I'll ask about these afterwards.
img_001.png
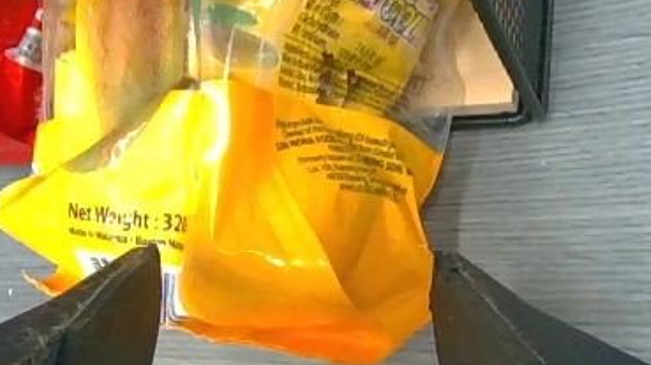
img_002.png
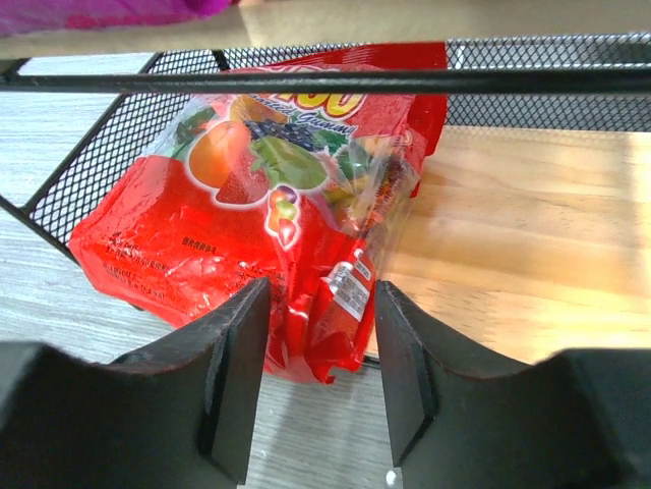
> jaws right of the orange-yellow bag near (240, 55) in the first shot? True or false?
true
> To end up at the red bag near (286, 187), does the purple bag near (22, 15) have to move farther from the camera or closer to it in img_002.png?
farther
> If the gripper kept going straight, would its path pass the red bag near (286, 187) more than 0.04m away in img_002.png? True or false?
false
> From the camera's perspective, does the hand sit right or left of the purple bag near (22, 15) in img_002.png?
right
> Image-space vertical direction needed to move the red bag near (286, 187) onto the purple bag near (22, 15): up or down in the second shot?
up
